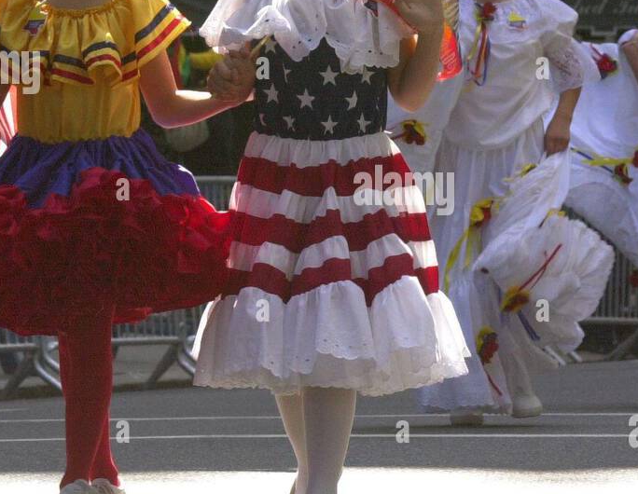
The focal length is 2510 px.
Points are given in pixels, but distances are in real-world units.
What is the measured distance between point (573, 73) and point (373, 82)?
151 inches

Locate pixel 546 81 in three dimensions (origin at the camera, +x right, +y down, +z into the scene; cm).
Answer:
(99, -72, 1090)

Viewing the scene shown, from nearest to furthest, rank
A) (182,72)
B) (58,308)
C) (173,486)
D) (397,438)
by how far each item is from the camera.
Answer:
(58,308), (173,486), (397,438), (182,72)

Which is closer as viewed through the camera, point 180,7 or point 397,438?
point 397,438

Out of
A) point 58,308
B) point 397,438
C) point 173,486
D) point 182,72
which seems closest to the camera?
point 58,308

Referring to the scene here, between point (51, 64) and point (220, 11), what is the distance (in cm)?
53

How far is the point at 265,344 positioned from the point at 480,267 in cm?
397

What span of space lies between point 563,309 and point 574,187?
203 centimetres

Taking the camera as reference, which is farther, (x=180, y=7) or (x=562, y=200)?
(x=180, y=7)

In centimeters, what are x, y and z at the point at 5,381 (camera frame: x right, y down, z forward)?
(-190, 82, 1529)

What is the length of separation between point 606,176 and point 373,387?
19.6ft

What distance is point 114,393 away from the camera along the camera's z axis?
14.7 metres

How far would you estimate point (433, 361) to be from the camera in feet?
22.6

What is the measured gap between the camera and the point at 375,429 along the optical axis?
425 inches

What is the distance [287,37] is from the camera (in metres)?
7.08

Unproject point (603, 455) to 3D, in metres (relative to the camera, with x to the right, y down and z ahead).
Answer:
(1.06, 0.78, 9.31)

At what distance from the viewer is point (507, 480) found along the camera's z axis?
8448 mm

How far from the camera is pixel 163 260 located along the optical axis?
22.6 ft

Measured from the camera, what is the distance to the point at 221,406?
12927 millimetres

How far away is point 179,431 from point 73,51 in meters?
4.29

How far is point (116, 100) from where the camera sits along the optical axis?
7.11 metres

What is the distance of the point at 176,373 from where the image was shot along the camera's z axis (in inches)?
647

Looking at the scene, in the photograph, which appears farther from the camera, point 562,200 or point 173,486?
point 562,200
